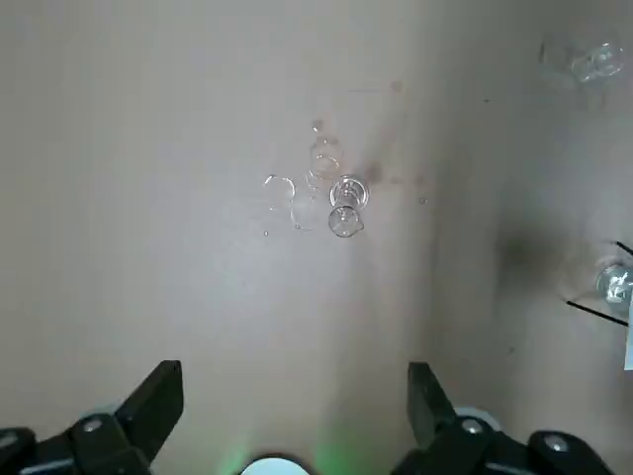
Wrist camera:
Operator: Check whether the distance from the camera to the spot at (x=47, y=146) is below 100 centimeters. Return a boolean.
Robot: true
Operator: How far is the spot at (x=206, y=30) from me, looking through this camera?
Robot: 54.8 centimeters
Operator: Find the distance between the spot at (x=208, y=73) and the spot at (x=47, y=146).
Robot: 28.8 centimeters
